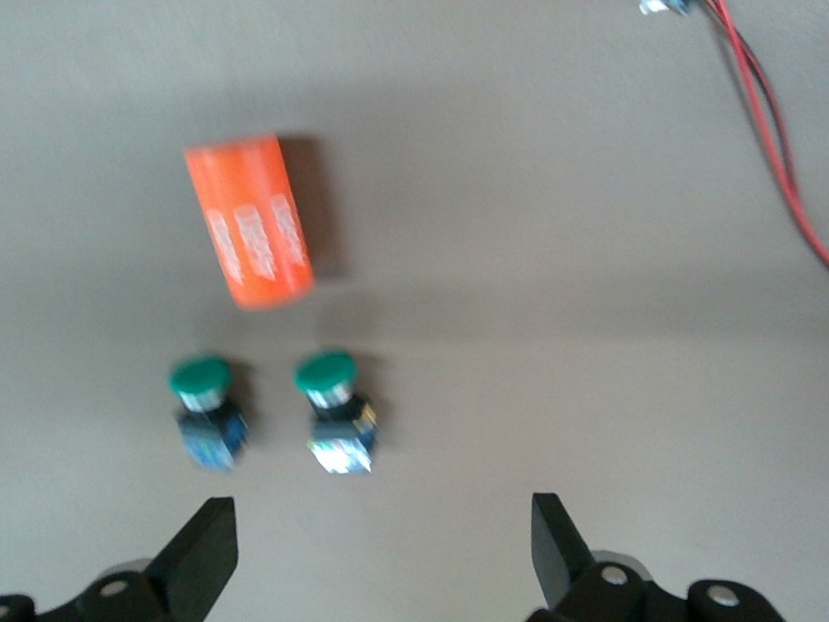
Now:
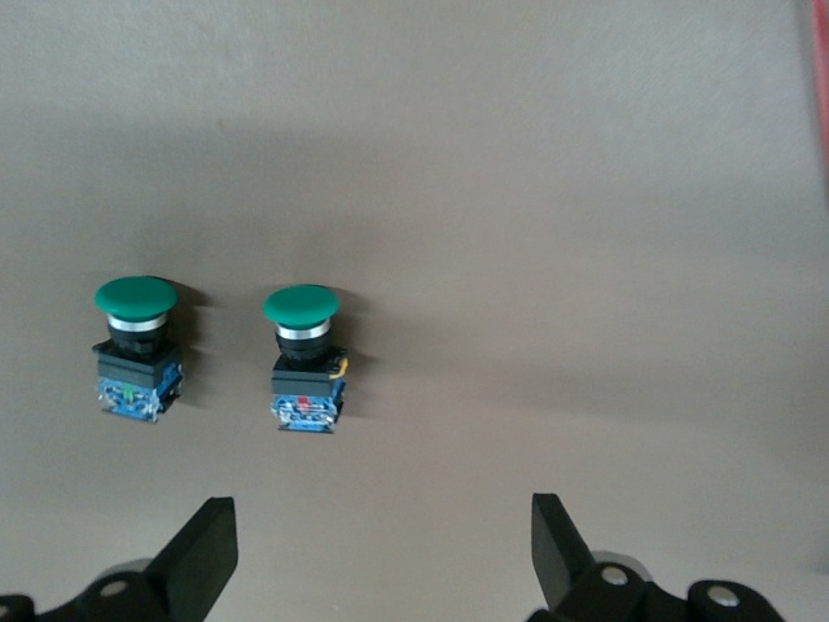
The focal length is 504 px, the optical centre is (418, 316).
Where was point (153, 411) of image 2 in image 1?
[229, 464]
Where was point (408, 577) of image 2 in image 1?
[463, 575]
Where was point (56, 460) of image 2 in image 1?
[168, 497]
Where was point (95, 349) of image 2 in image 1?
[177, 419]
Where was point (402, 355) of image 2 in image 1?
[420, 398]
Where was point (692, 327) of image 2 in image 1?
[682, 350]
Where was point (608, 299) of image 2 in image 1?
[595, 335]
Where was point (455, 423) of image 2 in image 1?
[477, 449]
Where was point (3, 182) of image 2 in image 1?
[90, 299]
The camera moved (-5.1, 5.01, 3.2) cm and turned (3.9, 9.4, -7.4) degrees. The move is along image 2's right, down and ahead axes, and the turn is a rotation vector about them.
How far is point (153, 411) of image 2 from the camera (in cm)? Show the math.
In image 1: (229, 464)
Lens distortion: small
Corrected for the turn = (229, 464) rotated by (-3.9, -9.4, 7.4) degrees = (100, 482)
Shift in y = 482 − 411 = 71 px
Pixels from centre = 482 − 316 = 166 px
Depth = (focal length × move down − pixels from centre × move ahead) / shift = (504 × 5.01 − 166 × 3.2) / 71 = (2525.04 − 531.2) / 71 = 1993.84 / 71 = 28.1 cm
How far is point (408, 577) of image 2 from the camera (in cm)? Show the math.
In image 1: (463, 575)
Lens distortion: small
Corrected for the turn = (463, 575) rotated by (-3.9, -9.4, 7.4) degrees = (343, 620)
Shift in x = 343 − 408 = -65 px
Pixels from centre = 343 − 418 = -75 px
Depth = (focal length × move right − pixels from centre × move ahead) / shift = (504 × (-5.1) − (-75) × 3.2) / (-65) = (-2570.4 − (-240)) / (-65) = -2330.4 / (-65) = 35.9 cm
